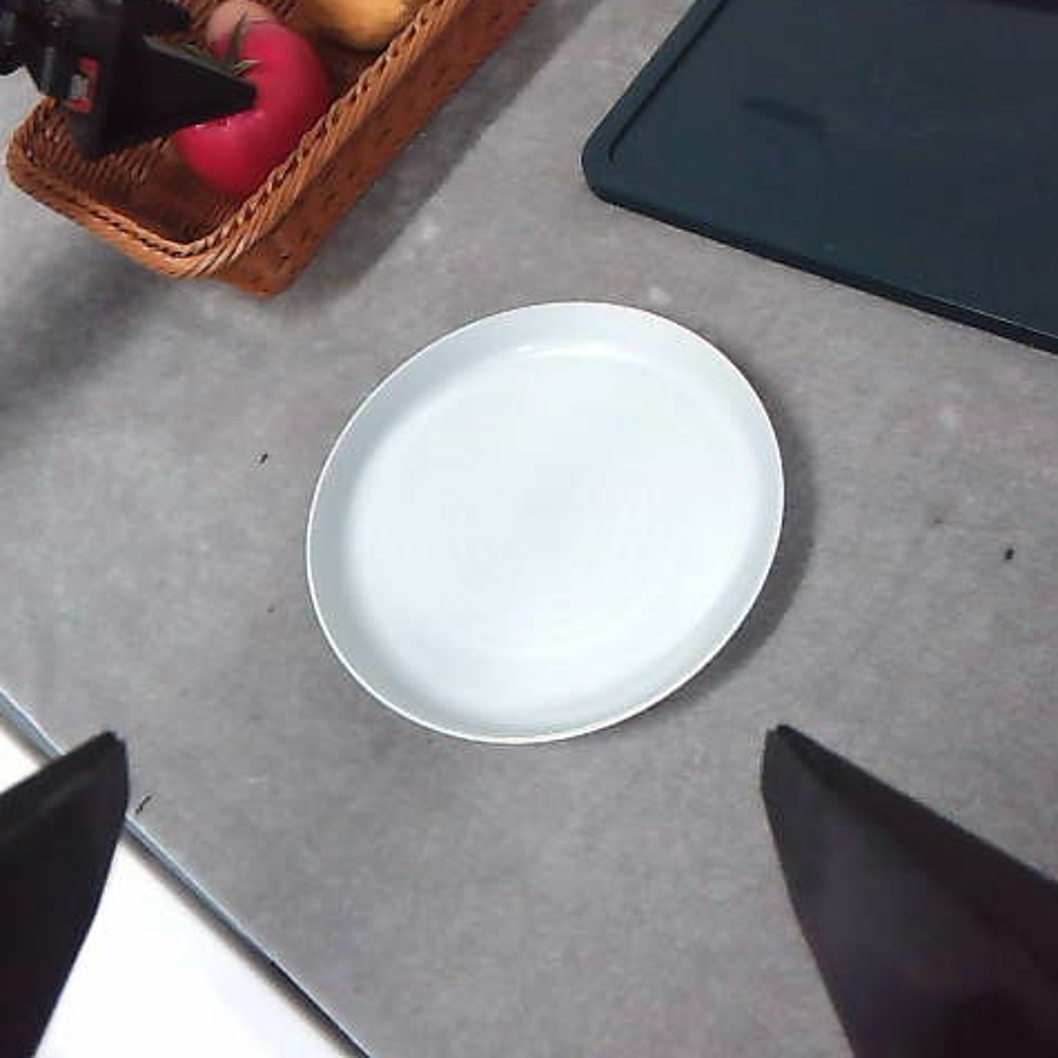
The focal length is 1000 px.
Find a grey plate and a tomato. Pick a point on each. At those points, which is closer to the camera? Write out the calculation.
Grey plate: pixel (542, 513), depth ≈ 39.3 cm
Tomato: pixel (263, 90), depth ≈ 46.2 cm
Depths: 39.3 < 46.2
Answer: grey plate
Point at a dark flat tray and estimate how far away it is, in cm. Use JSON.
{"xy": [896, 145], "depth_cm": 41.1}
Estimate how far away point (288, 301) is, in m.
0.499
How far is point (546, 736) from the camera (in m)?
0.340
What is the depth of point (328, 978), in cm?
34.7
